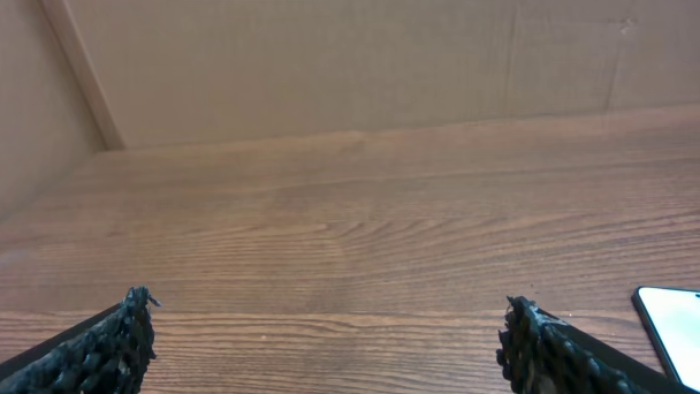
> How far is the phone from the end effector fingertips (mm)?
294 mm
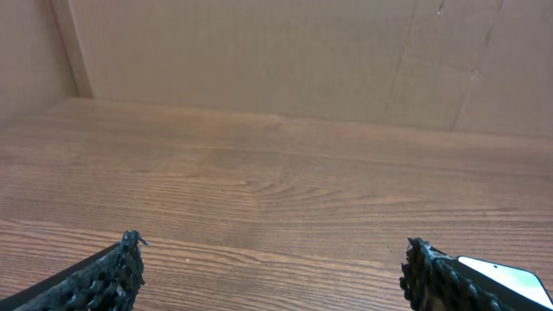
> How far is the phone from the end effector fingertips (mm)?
311 mm
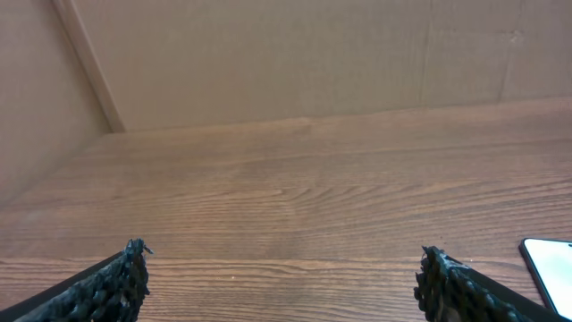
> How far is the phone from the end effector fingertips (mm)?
295 mm
